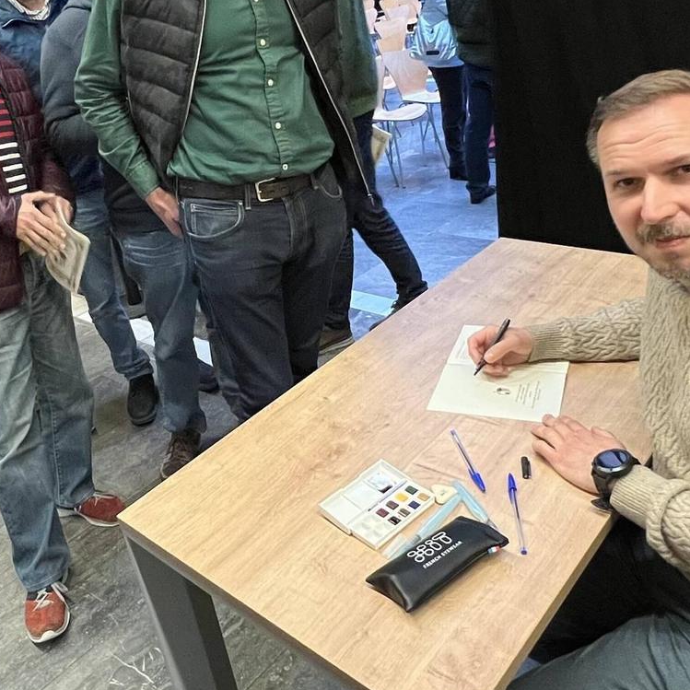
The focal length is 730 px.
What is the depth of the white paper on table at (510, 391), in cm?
126.8
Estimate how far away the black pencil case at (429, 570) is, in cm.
93.2
